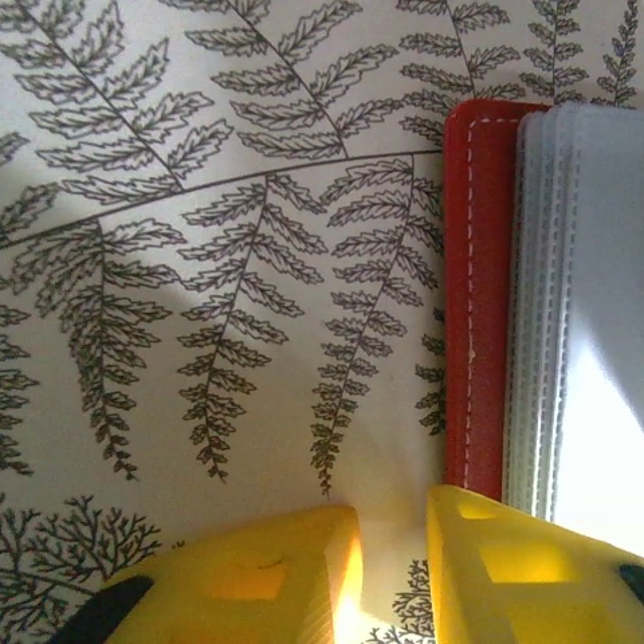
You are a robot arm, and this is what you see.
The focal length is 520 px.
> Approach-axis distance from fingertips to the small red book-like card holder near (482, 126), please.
Something like 0.019 meters.
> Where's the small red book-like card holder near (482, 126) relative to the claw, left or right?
It's right for the small red book-like card holder near (482, 126).
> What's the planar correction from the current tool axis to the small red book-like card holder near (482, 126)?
To line the gripper up with the small red book-like card holder near (482, 126) in its own frame, it should move 0.015 meters to the right and 0.064 meters up.
